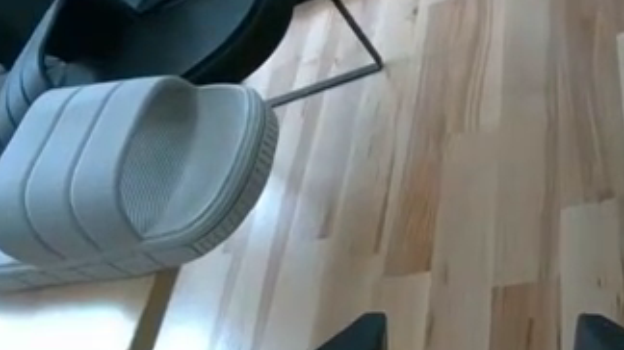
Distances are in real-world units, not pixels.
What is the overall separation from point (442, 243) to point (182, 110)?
0.190 m

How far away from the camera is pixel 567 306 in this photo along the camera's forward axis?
339 millimetres

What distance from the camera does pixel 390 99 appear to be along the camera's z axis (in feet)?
1.821

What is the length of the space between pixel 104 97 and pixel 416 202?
223 millimetres

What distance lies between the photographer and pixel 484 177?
17.12 inches

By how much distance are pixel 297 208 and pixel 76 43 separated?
0.200 m

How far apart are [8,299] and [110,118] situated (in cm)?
15.5

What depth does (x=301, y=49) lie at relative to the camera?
0.696 m

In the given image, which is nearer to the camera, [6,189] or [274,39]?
[6,189]

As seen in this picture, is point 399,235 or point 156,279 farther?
point 399,235

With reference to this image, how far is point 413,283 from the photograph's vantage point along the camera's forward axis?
41.7cm

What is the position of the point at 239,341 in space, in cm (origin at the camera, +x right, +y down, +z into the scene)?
(-5.3, 12.7, 48.5)

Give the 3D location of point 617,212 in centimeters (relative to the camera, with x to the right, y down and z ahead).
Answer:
(18.5, 2.2, 35.4)

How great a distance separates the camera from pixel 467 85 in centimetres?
50.5

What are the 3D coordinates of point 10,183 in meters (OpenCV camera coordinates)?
(-0.135, 0.005, 0.318)

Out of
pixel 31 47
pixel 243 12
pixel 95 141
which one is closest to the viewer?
pixel 95 141

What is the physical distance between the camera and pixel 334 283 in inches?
18.19

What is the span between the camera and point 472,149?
18.05 inches

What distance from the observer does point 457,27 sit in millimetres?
560

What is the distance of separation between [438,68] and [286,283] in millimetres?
224

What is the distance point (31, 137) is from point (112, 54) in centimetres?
13.1

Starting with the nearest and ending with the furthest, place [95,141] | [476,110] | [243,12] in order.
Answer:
[95,141] < [243,12] < [476,110]
